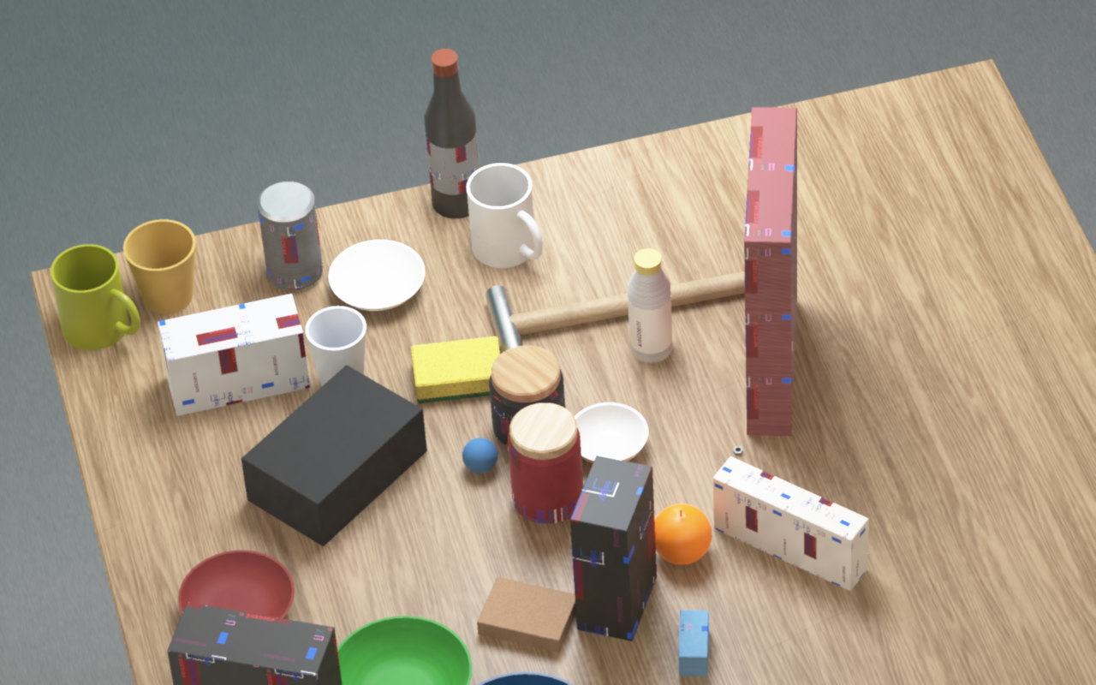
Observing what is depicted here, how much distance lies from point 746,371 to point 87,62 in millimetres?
2040

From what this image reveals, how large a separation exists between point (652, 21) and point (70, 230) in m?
0.967

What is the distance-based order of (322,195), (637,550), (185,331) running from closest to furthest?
(637,550) < (185,331) < (322,195)

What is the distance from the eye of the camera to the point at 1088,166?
5.822m

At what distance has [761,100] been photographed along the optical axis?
595.3 centimetres

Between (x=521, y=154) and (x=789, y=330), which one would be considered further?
(x=521, y=154)

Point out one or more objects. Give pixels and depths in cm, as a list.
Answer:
- box (334,455): 431.5 cm
- cup (336,341): 447.2 cm

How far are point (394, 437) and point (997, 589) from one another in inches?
26.83

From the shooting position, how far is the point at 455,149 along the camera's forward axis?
458.2cm

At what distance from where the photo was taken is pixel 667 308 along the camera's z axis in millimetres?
4438

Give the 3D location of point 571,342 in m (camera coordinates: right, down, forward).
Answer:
(0.027, 0.000, 4.516)

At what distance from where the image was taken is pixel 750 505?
4243 millimetres

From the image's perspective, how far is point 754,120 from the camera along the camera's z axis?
431.1 centimetres

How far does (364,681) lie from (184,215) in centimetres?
178.3

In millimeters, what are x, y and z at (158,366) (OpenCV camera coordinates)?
(-448, 27, 4520)

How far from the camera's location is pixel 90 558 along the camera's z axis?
538.2 centimetres

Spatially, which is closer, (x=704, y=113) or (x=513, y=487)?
(x=513, y=487)

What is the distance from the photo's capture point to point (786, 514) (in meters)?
4.215
